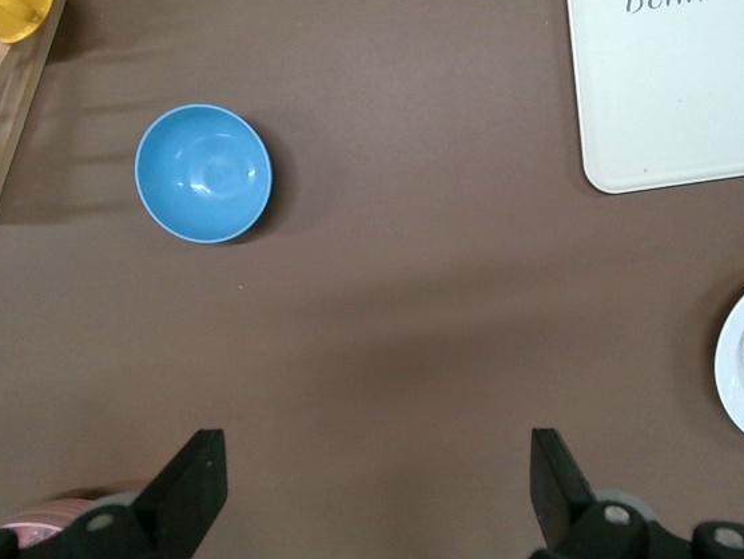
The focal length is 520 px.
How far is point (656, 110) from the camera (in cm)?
53.1
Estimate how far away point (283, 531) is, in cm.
61.1
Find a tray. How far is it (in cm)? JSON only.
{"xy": [704, 16], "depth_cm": 51.7}
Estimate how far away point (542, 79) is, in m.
0.531
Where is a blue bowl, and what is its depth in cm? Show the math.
Pixel: (202, 163)
Edge pixels: (203, 104), (203, 242)
Size in the image = 242 − 104 = 138 px
Real size ≈ 14.0 cm
Distance from the camera = focal length × real size / size in the image = 520 × 14.0 / 138 = 52.8 cm
